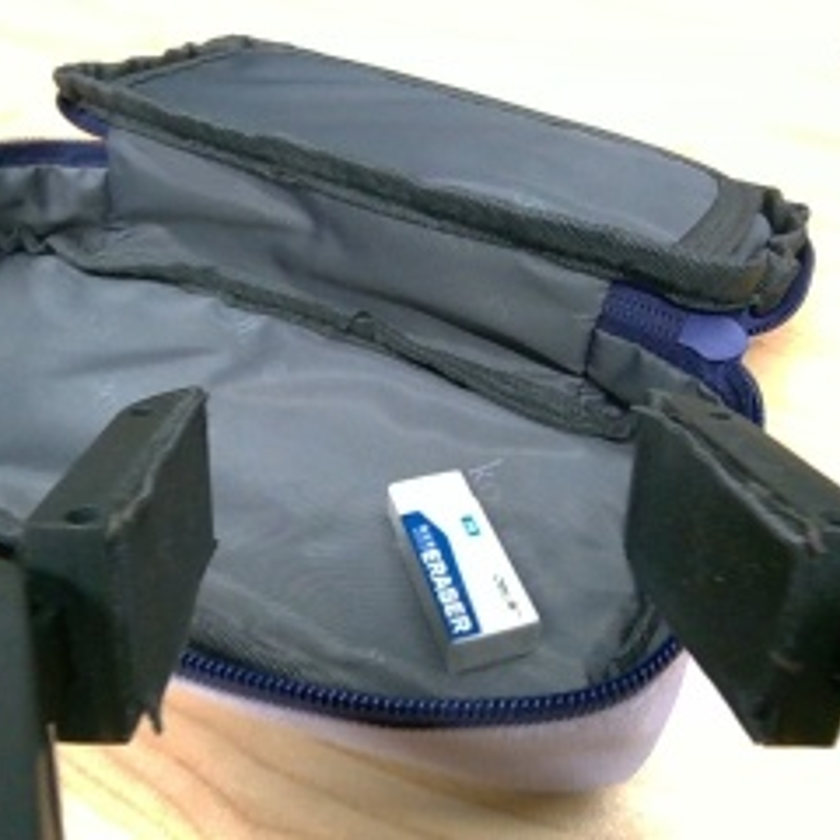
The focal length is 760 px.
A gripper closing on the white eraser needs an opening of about 19 mm.
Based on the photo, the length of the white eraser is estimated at 43 mm.
